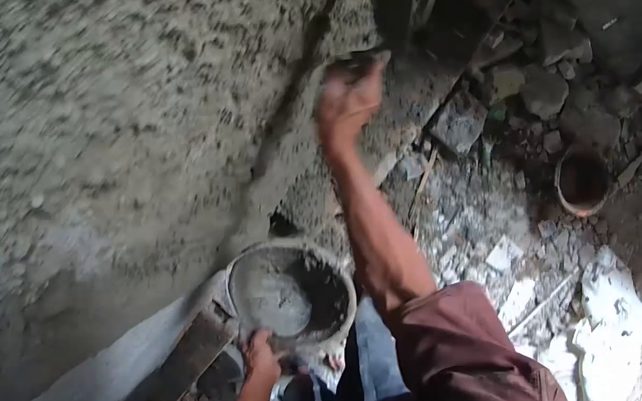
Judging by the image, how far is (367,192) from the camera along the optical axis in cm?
39.8

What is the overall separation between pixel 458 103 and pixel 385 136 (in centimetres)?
31.6

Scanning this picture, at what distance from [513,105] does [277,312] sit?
1.13m

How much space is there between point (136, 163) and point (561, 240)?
1481 millimetres

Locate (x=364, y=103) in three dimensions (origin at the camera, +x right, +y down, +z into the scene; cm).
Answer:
(5.2, -11.7, 38.7)

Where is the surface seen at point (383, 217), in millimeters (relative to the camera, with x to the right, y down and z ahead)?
(76, 21, 394)

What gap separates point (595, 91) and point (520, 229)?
0.66 metres

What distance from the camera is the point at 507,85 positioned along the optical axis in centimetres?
101.6

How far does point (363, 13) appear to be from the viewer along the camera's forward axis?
460mm

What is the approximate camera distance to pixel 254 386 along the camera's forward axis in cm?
47.9

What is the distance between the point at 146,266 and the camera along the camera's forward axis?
0.42m

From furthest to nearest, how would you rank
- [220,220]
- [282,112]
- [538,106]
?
1. [538,106]
2. [220,220]
3. [282,112]

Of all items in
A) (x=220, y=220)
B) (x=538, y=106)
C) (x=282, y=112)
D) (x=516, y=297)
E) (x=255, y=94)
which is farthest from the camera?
(x=516, y=297)

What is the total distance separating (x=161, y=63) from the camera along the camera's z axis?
199 mm

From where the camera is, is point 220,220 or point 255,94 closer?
point 255,94

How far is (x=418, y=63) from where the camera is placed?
3.305ft

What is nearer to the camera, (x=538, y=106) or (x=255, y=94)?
(x=255, y=94)

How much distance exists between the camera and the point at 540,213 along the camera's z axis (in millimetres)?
1130

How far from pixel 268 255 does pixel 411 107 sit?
0.66 m

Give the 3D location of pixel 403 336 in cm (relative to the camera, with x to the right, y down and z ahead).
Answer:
(8.7, 14.6, 32.4)

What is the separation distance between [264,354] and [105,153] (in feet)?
1.47

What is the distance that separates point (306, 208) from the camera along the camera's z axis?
1.09m

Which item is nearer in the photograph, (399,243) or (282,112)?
(399,243)
